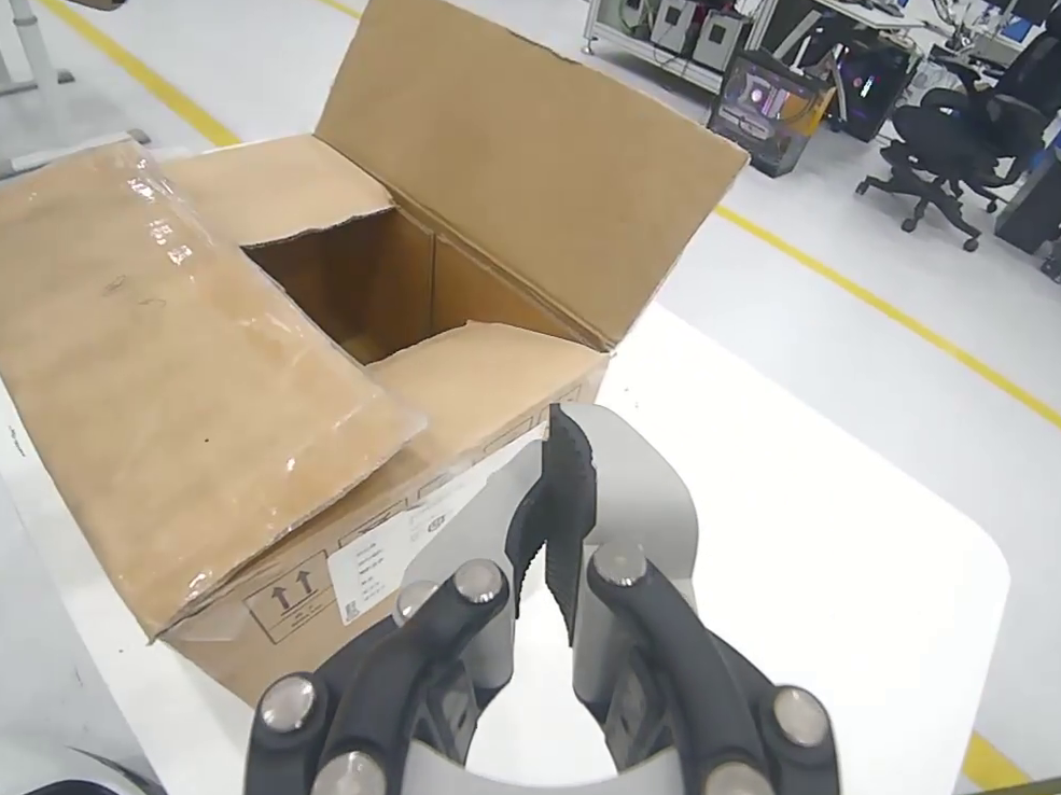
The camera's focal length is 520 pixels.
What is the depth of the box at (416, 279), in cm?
23.3
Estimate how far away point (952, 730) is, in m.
0.356
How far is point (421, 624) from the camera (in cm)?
7.9
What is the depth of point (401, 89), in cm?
33.7
